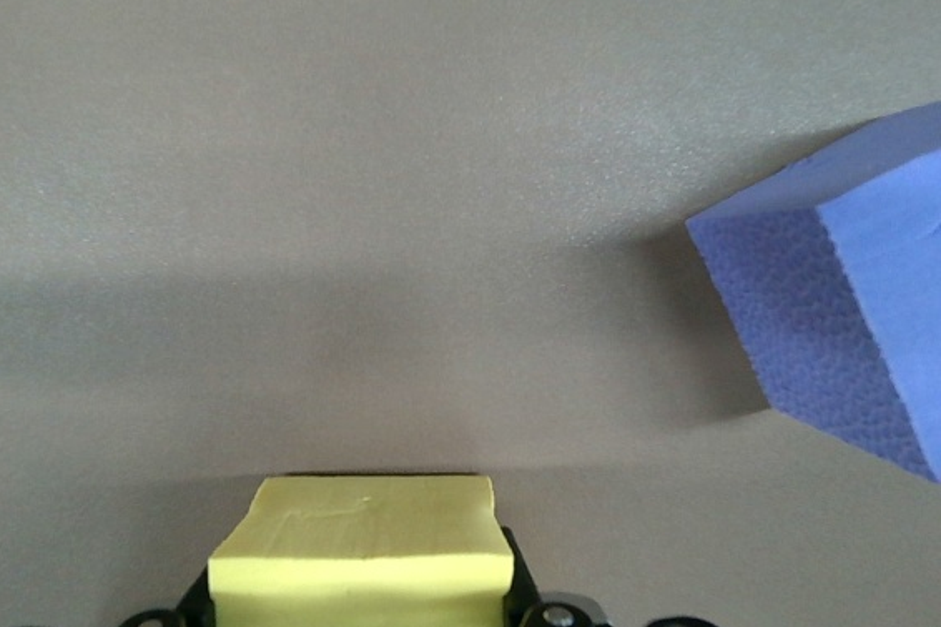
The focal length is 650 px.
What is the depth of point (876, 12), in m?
0.17
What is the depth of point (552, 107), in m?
0.17
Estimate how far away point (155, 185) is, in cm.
17.6
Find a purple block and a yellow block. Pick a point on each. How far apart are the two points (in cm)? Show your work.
Purple block: at (820, 253), depth ≈ 12.2 cm
Yellow block: at (359, 586), depth ≈ 12.4 cm
Gap across the image ≈ 10.9 cm
Depth gap = 12.4 - 12.2 = 0.2 cm
Distance = √(gap across the image² + depth gap²) = √(10.9² + 0.2²) = 10.9 cm
